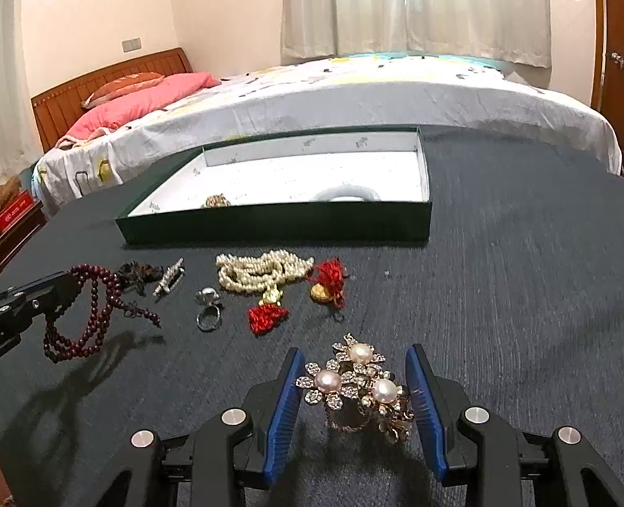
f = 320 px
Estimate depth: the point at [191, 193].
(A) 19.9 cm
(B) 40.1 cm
B

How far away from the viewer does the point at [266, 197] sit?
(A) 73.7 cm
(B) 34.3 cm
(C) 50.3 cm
B

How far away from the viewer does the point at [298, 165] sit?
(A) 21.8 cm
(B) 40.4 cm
B

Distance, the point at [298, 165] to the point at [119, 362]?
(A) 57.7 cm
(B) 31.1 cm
B

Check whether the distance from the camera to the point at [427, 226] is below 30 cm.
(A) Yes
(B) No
A

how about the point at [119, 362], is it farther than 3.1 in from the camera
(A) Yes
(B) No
A

